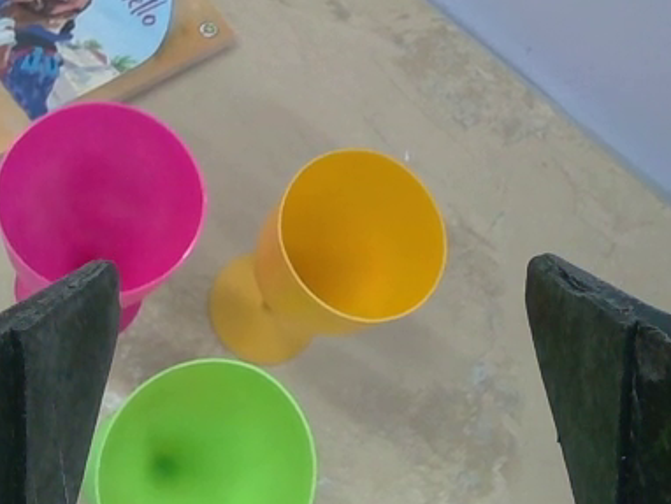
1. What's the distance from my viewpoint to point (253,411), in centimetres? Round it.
Around 31 centimetres.
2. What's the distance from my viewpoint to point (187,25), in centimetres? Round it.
Around 49 centimetres.
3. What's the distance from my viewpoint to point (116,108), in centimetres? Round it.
Around 29 centimetres.
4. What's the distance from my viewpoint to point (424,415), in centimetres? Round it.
Around 48 centimetres.
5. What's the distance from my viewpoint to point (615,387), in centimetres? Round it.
Around 11 centimetres.
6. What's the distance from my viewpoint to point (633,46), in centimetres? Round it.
Around 56 centimetres.
